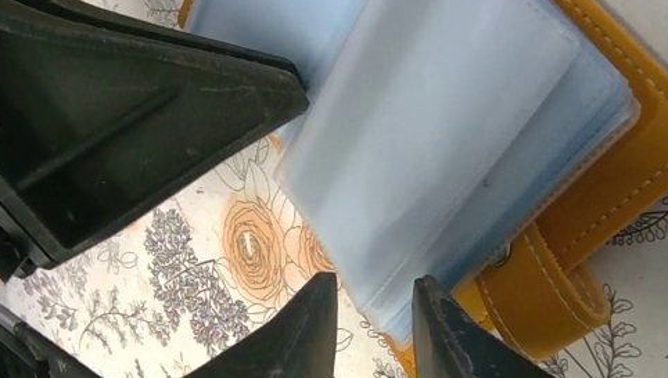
camera range to the spot at (78, 302)	0.38 m
depth diff the spot at (86, 266) - the spot at (391, 220)	0.20 m
Distance (the spot at (326, 310), the spot at (413, 194))	0.04 m
camera-to-spot at (326, 310) distance	0.12 m
sensor-to-spot at (413, 194) distance	0.15 m
depth at the spot at (634, 175)	0.12 m
lens-to-spot at (516, 72) distance	0.12 m
